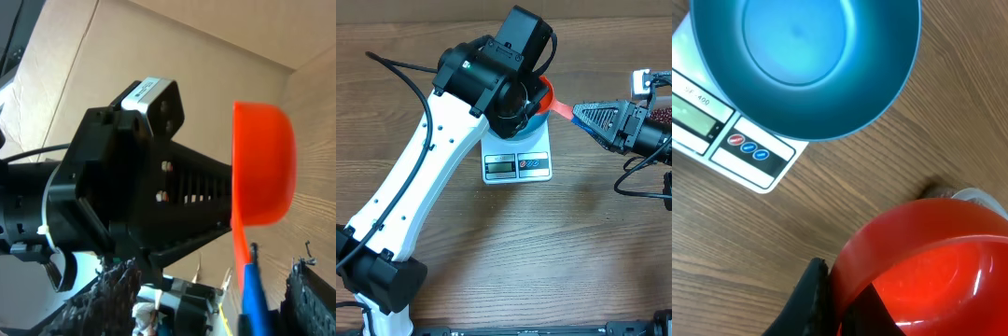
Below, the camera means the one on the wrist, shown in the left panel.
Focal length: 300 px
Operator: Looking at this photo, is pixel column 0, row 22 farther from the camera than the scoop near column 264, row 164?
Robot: yes
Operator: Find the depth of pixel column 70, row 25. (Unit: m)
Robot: 0.904 meters
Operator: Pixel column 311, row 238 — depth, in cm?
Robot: 54.4 centimeters
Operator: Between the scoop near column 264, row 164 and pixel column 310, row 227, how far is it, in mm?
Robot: 513 millimeters
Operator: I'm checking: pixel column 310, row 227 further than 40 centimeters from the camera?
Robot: yes
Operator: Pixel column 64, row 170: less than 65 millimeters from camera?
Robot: no
